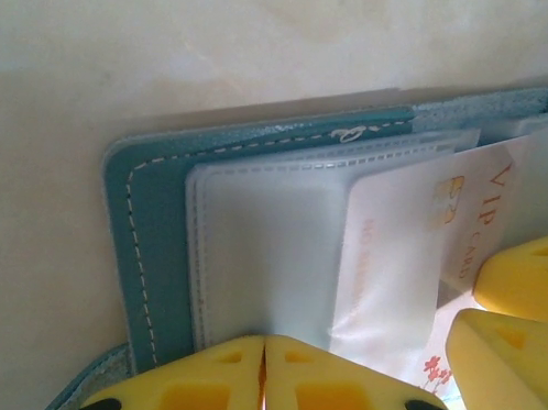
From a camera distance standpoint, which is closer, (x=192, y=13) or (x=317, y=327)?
(x=192, y=13)

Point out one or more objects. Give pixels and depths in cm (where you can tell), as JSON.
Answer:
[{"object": "white credit card", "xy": [398, 248], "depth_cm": 9.8}, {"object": "clear sleeve", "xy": [255, 248]}, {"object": "pale marbled table", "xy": [244, 18], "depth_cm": 6.5}]

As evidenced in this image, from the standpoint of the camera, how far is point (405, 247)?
0.325ft

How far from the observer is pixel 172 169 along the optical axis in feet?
0.223

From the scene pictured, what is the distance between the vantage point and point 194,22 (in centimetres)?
6.2

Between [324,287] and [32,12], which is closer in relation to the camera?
[32,12]

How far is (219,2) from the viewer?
0.063 metres

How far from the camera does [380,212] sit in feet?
0.298

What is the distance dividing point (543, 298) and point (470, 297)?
19 millimetres

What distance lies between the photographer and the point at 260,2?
6.5 centimetres

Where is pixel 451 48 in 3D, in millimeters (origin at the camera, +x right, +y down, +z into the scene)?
(35, -31, 87)

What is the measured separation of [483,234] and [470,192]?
16 mm

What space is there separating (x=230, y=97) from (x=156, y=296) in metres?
0.037

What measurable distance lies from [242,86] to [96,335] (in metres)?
0.052

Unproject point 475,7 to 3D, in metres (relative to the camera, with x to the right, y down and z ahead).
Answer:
(0.039, -0.039, 0.085)

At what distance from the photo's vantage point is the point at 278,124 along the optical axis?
0.243 feet

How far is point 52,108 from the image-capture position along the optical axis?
2.31 inches

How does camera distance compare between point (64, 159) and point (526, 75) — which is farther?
point (526, 75)
